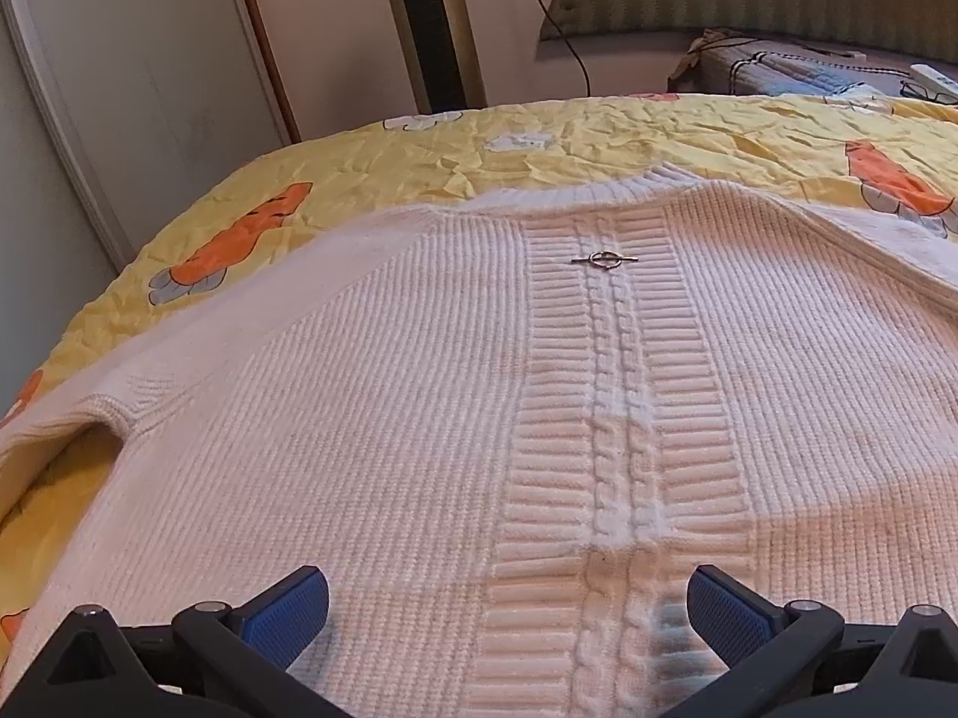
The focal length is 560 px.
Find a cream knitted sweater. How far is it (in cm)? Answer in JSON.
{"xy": [403, 419], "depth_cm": 23.4}
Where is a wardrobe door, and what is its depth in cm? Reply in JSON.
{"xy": [112, 90], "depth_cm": 67.5}
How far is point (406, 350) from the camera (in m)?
0.26
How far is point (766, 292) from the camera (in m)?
0.26
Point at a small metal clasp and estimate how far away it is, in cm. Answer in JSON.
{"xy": [605, 260], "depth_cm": 30.2}
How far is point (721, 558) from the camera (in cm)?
16.6
